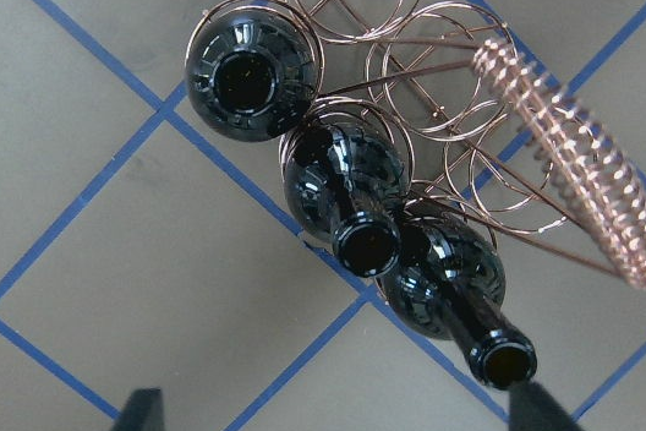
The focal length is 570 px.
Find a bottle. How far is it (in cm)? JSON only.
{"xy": [443, 288], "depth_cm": 31.0}
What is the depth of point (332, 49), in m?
0.464
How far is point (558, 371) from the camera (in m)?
0.531
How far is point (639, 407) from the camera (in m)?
0.543
